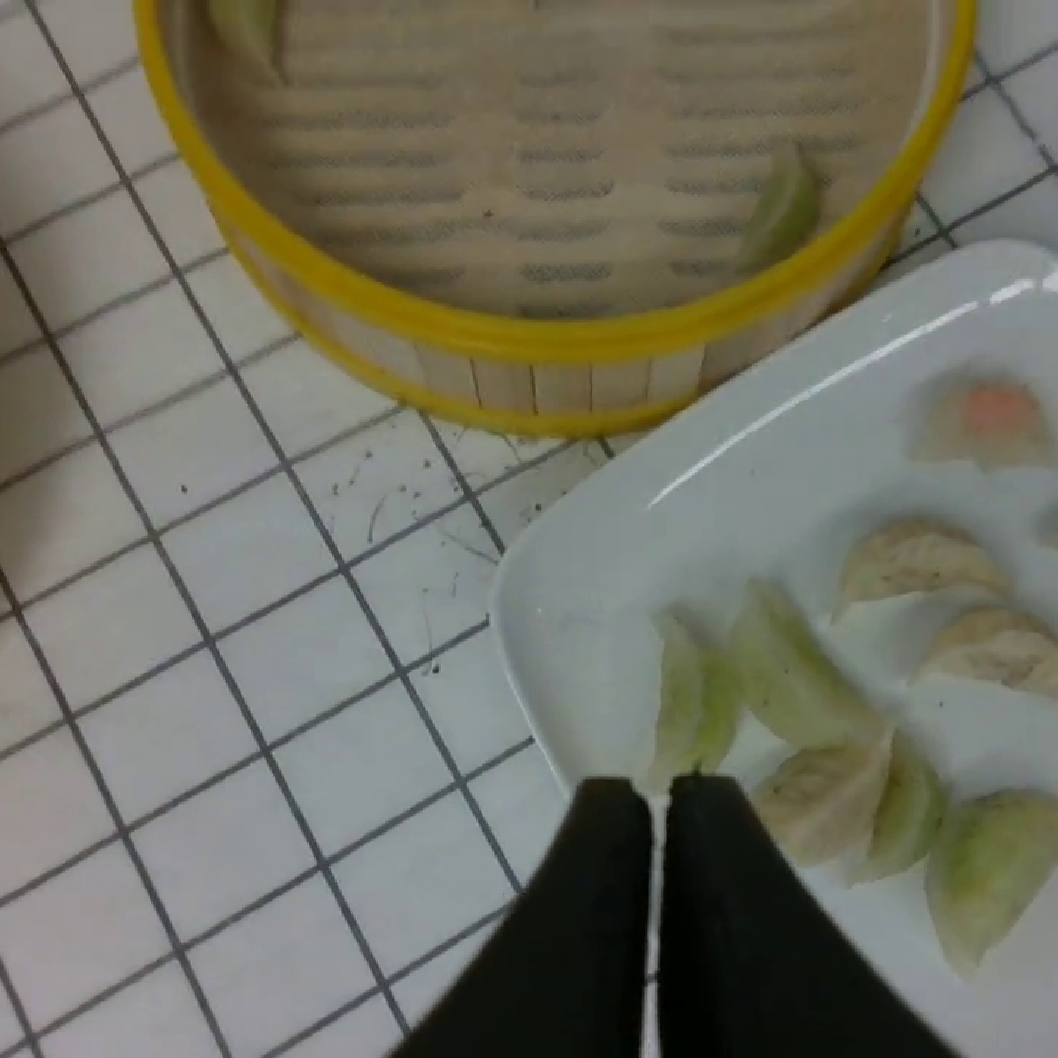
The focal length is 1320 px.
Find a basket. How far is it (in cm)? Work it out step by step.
Position in the image: (447, 163)
Edges: (216, 217), (902, 217)
Size in the image = 902 - 216 = 686 px
True size ≈ 20.1 cm
Depth = focal length × true size / size in the image = 1320 × 20.1 / 686 = 38.7 cm
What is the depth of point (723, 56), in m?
0.437
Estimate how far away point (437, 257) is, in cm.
41.7
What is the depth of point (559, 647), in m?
0.411
